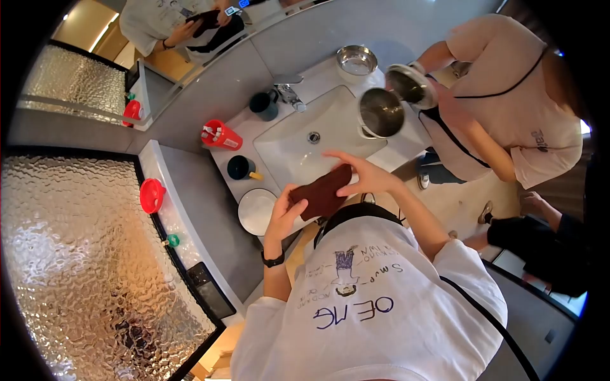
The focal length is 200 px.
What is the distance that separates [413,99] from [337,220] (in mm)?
424

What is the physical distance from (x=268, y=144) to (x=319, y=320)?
2.185 feet

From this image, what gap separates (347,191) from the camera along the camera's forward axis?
1.282ft

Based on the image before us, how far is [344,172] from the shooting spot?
0.390 meters

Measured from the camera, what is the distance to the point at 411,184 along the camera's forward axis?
55.72 inches

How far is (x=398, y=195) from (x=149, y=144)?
70.2cm

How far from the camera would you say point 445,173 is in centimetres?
68.8

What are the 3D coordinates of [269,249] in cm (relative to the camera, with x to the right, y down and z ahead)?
(-6.4, 10.0, 40.8)

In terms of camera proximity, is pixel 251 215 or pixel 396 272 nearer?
pixel 396 272

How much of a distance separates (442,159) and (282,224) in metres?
0.689

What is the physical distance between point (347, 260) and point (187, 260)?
0.418 m

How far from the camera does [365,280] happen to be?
11.45 inches

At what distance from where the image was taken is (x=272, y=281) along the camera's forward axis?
0.425 m

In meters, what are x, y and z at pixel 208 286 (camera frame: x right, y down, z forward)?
(-0.237, 0.220, 0.438)

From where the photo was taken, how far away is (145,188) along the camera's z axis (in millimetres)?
420

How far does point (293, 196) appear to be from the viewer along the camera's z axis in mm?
366

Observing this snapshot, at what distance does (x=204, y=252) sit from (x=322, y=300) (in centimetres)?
35.4

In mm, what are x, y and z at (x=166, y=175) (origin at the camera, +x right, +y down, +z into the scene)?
(-389, -80, 473)

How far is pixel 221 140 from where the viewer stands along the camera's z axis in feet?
1.937
